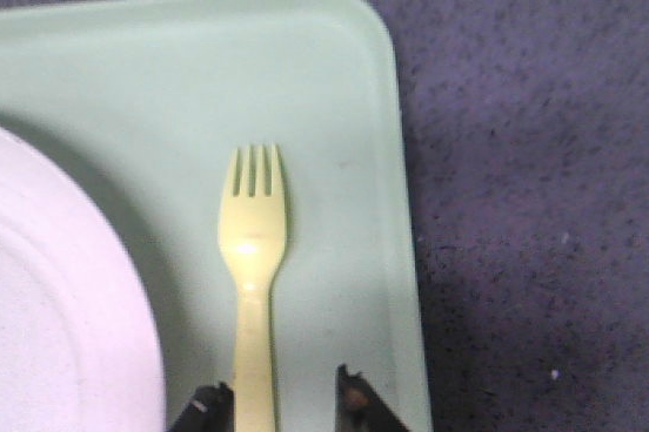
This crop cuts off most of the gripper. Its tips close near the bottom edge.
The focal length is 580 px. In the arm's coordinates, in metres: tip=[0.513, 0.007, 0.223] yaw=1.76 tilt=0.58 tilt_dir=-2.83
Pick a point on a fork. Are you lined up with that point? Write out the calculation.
Fork: at (253, 206)
Where the gripper would land: (307, 413)
Error right in the image ≈ -0.017 m
Error up in the image ≈ 0.076 m
Image right, in the arm's axes = (cos(yaw), sin(yaw)) = (cos(1.76), sin(1.76)) = (-0.188, 0.982)
Image up, in the arm's axes = (-sin(yaw), cos(yaw)) = (-0.982, -0.188)
Move = error right × image right + error up × image up = -0.017 × (-0.188, 0.982) + 0.076 × (-0.982, -0.188) = (-0.071, -0.031) m
Goal = tip + move = (0.513, 0.007) + (-0.071, -0.031) = (0.442, -0.024) m
Distance to move = √((-0.071)² + (-0.031)²) = 0.077 m
Lined up (within 0.02 m)? 0.077 ≥ 0.02, so no
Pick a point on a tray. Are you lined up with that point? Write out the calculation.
Tray: at (138, 94)
Where the gripper would land: (307, 413)
Error right in the image ≈ -0.063 m
Error up in the image ≈ 0.125 m
Image right, in the arm's axes = (cos(yaw), sin(yaw)) = (cos(1.76), sin(1.76)) = (-0.188, 0.982)
Image up, in the arm's axes = (-sin(yaw), cos(yaw)) = (-0.982, -0.188)
Move = error right × image right + error up × image up = -0.063 × (-0.188, 0.982) + 0.125 × (-0.982, -0.188) = (-0.111, -0.085) m
Goal = tip + move = (0.513, 0.007) + (-0.111, -0.085) = (0.402, -0.078) m
Distance to move = √((-0.111)² + (-0.085)²) = 0.140 m
Lined up (within 0.02 m)? 0.140 ≥ 0.02, so no
